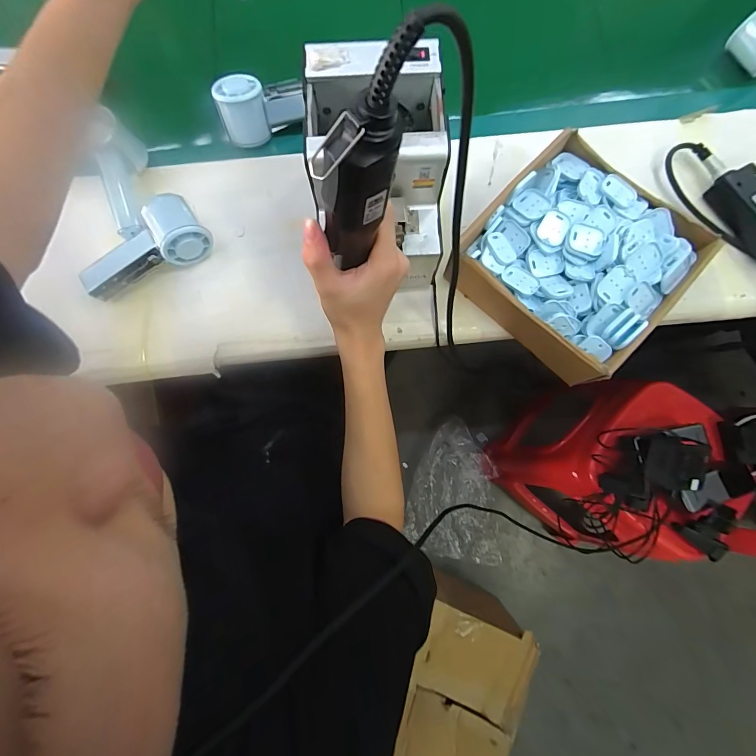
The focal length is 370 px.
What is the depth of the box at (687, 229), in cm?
41.0
